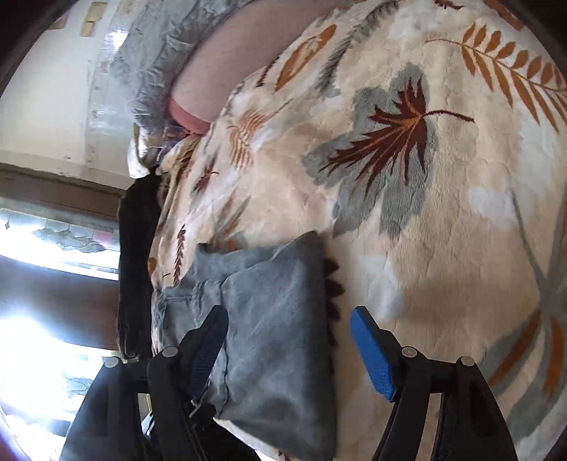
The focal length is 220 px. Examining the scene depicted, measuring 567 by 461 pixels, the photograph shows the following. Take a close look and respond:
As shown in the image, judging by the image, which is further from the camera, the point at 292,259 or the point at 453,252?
the point at 292,259

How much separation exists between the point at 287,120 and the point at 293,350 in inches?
8.66

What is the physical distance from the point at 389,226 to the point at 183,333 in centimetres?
31.5

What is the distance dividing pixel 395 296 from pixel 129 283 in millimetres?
746

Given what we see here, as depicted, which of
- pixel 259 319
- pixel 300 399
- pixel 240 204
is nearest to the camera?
pixel 300 399

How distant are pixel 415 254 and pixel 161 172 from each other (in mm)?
856

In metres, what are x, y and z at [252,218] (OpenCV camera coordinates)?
(-0.041, -0.036, 0.250)

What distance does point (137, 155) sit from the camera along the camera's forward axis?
61.9 cm

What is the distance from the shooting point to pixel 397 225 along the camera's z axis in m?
0.12

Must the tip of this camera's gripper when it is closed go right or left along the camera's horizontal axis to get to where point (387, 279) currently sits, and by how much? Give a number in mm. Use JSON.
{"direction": "right", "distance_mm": 60}

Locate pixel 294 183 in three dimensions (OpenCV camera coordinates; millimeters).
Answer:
(6, -62, 196)

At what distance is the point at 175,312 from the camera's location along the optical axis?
32.3cm

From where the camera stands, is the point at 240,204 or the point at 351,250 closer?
the point at 351,250

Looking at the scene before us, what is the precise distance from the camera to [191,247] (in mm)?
385

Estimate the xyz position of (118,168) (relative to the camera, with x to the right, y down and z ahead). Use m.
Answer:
(-1.076, -0.518, 1.008)

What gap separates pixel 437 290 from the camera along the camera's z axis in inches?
3.83

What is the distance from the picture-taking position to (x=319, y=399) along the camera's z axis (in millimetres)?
124

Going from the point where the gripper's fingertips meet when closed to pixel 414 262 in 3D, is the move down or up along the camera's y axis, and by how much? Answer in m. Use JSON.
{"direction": "up", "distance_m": 0.029}

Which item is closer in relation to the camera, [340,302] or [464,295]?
[464,295]

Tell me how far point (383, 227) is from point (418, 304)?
0.05 m

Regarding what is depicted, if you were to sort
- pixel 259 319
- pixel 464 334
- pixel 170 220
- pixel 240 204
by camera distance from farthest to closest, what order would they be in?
pixel 170 220, pixel 240 204, pixel 259 319, pixel 464 334

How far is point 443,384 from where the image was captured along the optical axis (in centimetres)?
5.5

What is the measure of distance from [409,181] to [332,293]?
0.310 feet

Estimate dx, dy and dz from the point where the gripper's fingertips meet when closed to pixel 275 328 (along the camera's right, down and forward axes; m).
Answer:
(-0.010, 0.025, 0.034)

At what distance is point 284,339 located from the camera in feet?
0.51

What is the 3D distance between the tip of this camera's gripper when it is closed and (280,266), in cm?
4.8

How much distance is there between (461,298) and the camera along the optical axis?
8.6cm
